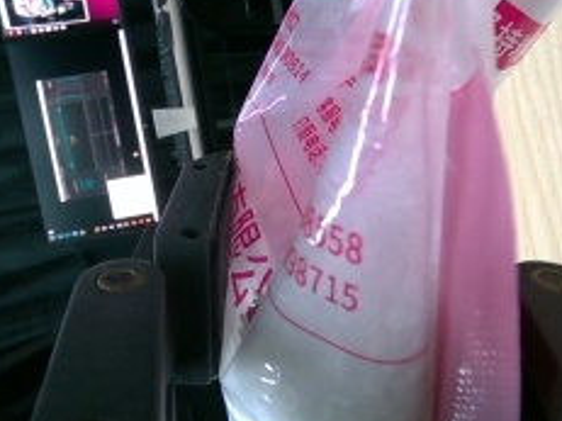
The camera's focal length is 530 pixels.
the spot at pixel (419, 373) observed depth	0.07 m.
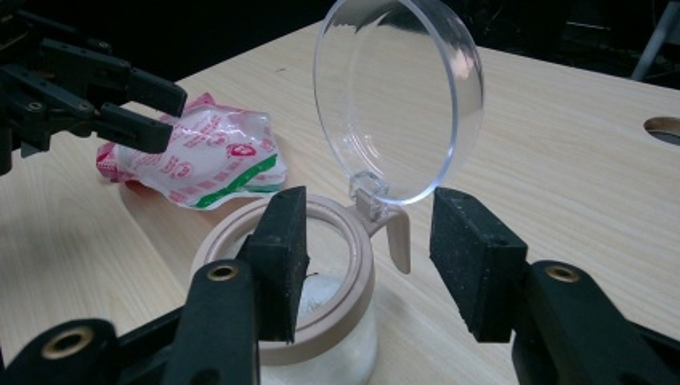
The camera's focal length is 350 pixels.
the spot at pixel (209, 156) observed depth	0.30 m.
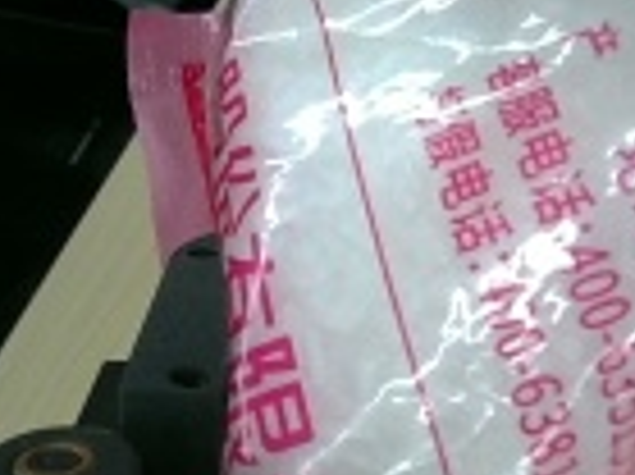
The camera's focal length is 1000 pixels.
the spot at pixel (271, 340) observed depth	0.08 m.
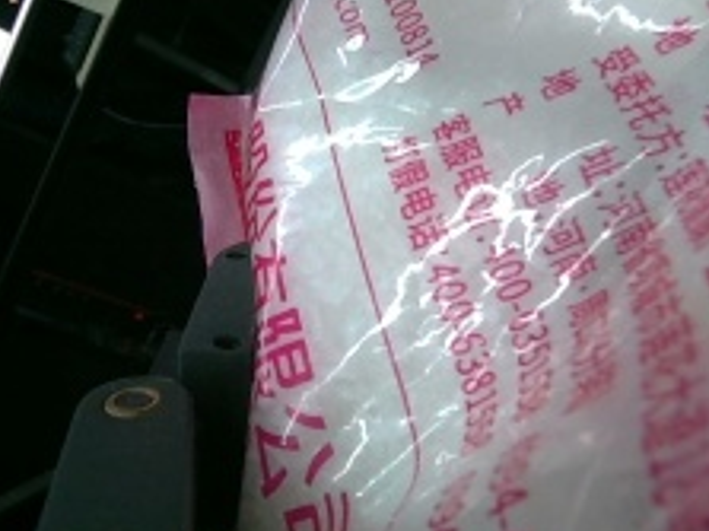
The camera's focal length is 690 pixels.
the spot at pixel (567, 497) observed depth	0.06 m.
